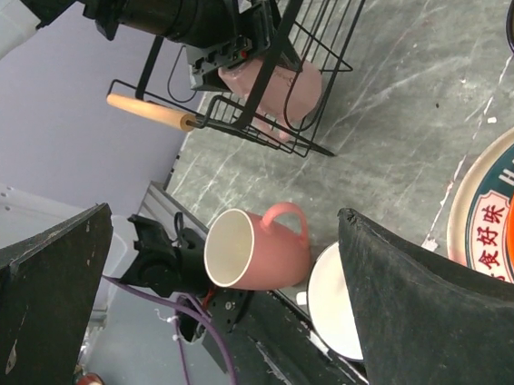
longest extent of the pink mug at <257, 252> (meters)	0.12
range to the pink mug at <257, 252> (meters)	0.39
the lettered plate depth (from camera) (meters)	0.30
the white mug at <324, 298> z-depth (meters)	0.38
the pink mug at <257, 252> grip opening (meters)	0.08
distance from the white mug at <324, 298> to the lettered plate at <477, 248> (meters)	0.14
